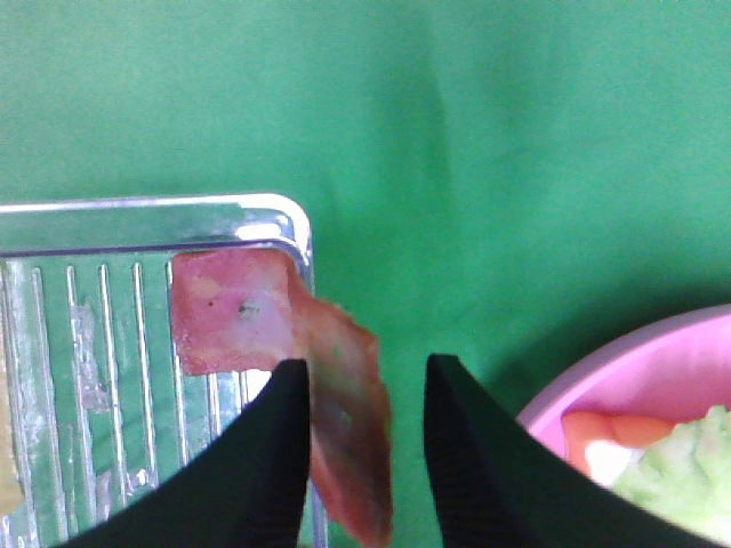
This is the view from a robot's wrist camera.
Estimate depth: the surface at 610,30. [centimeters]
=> 19.0 centimeters
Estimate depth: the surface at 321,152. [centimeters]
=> 19.0 centimeters
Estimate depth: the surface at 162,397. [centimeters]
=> 19.7 centimeters
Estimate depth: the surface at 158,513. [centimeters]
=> 6.7 centimeters
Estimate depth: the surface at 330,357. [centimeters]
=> 10.6 centimeters
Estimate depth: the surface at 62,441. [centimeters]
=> 19.8 centimeters
